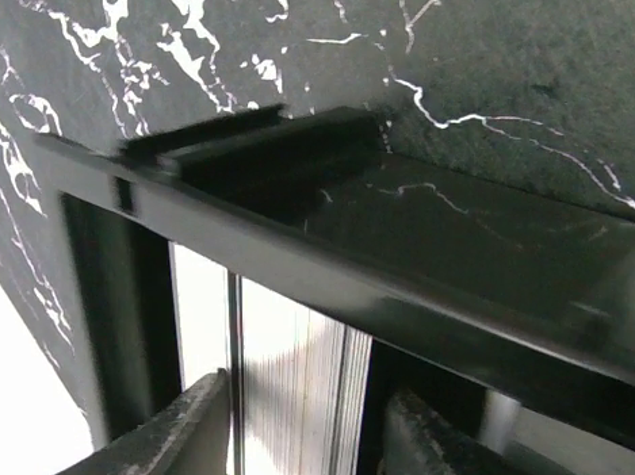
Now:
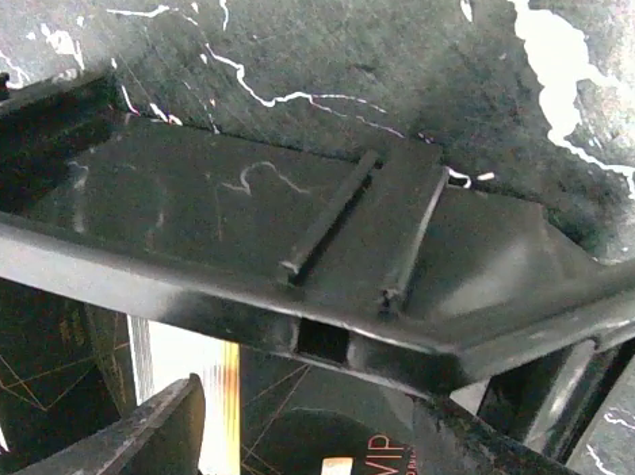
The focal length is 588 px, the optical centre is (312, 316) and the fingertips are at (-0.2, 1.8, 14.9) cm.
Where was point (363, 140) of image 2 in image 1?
[537, 164]
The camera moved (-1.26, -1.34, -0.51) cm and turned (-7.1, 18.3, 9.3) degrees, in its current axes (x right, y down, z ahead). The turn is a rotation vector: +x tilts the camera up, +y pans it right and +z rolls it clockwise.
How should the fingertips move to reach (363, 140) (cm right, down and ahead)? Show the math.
Same point in image 1: (537, 164)
Lens distortion: small
Without the rotation = (537, 164) rotated by (7.1, -18.3, -9.3) degrees = (312, 76)
Disparity in y = 76 - 140 = -64 px
Pixels from centre = 76 - 316 = -240 px
Depth = (focal length * move down - pixels from centre * move ahead) / disparity = (588 * (-1.34) - (-240) * (-0.51)) / (-64) = (-787.92 - 122.4) / (-64) = -910.32 / (-64) = 14.2 cm
Right of the camera = (x - centre x) * depth / focal length = (363 - 312) * 14.2 / 588 = 1.2 cm
Down from the camera = (y - centre y) * depth / focal length = (140 - 316) * 14.2 / 588 = -4.3 cm
From the fingertips = (right, down, depth) - fingertips = (1.2, -4.3, 14.2) - (-0.2, 1.8, 14.9) = (1.4, -6.1, -0.7) cm
Would the fingertips close on that exact spot? no
